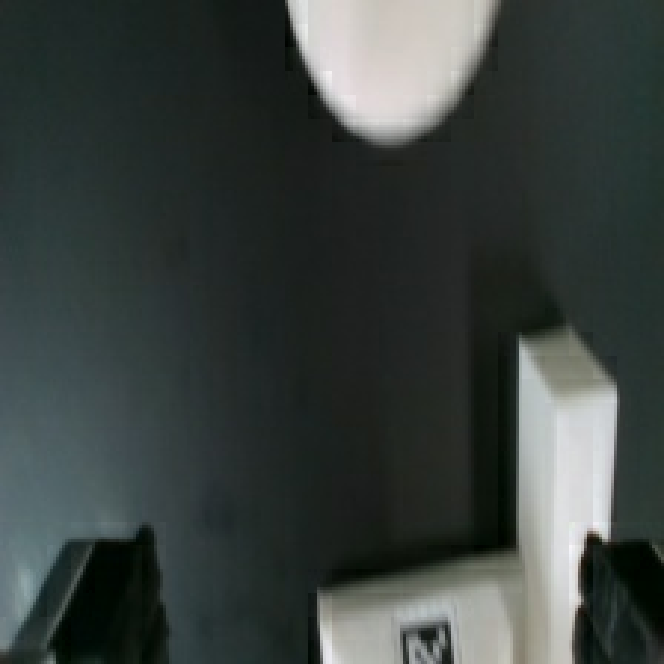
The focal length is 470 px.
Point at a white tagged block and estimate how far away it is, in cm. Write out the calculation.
Location: (567, 404)
Opposite edges: (520, 496), (609, 496)
Apparent size = 609 - 520 = 89 px
Actual size ~ 3.2 cm
Distance = focal length * actual size / apparent size = 470 * 3.2 / 89 = 16.9 cm
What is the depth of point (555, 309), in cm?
18.2
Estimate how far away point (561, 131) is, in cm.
16.8
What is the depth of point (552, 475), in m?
0.164
